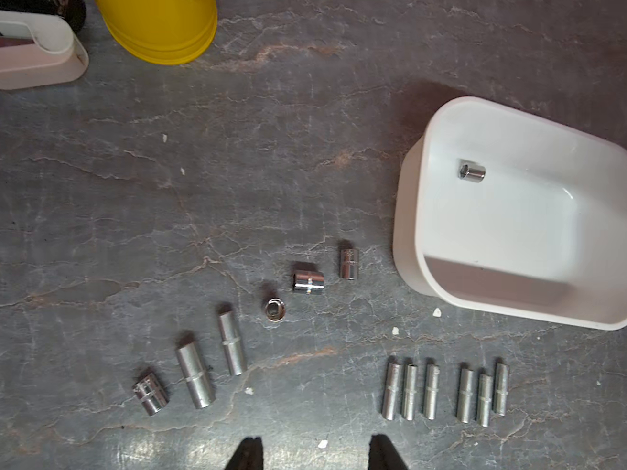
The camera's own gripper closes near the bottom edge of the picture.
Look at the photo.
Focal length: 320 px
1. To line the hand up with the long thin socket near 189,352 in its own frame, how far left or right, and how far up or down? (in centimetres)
left: 9.8 cm / down: 7.9 cm
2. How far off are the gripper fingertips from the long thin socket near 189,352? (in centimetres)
roughly 18.4 cm
